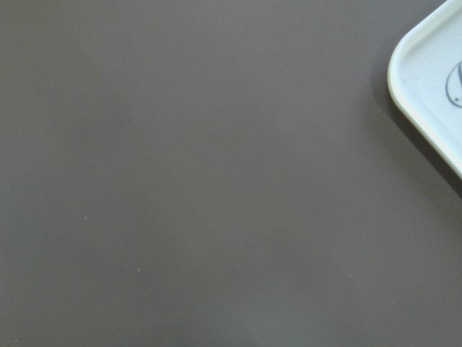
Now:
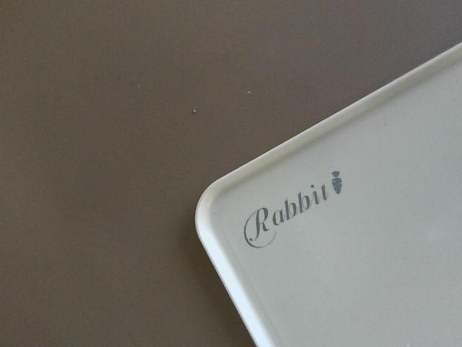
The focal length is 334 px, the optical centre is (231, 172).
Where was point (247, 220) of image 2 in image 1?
[447, 78]
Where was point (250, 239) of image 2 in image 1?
[455, 100]
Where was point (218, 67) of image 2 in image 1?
out of view
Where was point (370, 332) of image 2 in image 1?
out of view
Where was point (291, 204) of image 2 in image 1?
out of view
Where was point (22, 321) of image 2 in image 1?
[184, 258]
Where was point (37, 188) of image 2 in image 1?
[181, 104]
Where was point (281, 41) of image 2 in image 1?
out of view
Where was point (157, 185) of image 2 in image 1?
[324, 66]
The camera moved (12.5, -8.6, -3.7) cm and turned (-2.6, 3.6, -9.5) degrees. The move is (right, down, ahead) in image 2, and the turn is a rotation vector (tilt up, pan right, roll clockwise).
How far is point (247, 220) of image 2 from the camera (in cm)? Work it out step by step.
Same point in image 1: (447, 78)
Lens distortion: small
With the camera's turn undone = (447, 78) rotated by (2.6, -3.6, 9.5) degrees = (434, 100)
Disparity in x = 434 − 247 = 187 px
Pixels from centre = 434 − 231 = 203 px
Depth = (focal length × move right − pixels from centre × move ahead) / disparity = (334 × 12.5 − 203 × (-3.7)) / 187 = (4175 − (-751.1)) / 187 = 4926.1 / 187 = 26.3 cm
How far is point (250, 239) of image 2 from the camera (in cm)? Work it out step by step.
Same point in image 1: (455, 100)
Lens distortion: small
With the camera's turn undone = (455, 100) rotated by (2.6, -3.6, 9.5) degrees = (437, 122)
Disparity in x = 437 − 250 = 187 px
Pixels from centre = 437 − 231 = 206 px
Depth = (focal length × move right − pixels from centre × move ahead) / disparity = (334 × 12.5 − 206 × (-3.7)) / 187 = (4175 − (-762.2)) / 187 = 4937.2 / 187 = 26.4 cm
